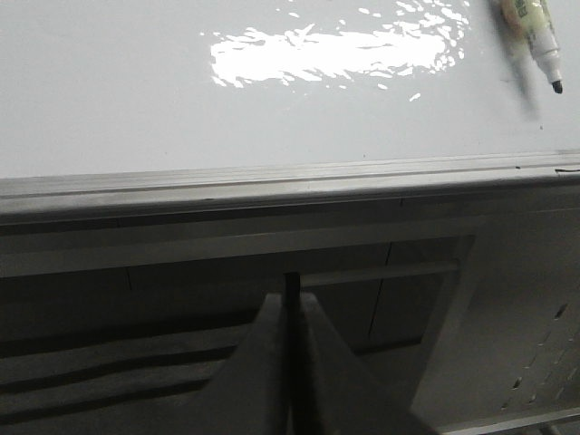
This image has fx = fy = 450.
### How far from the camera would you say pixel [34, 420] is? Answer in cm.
38.0

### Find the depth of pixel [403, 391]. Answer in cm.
49.9

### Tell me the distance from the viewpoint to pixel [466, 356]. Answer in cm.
48.0

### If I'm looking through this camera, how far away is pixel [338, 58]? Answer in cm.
26.8

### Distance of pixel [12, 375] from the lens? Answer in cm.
34.3

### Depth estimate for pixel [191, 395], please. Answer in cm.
40.8

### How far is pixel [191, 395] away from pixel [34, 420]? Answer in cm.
13.0

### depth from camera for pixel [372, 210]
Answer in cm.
27.0

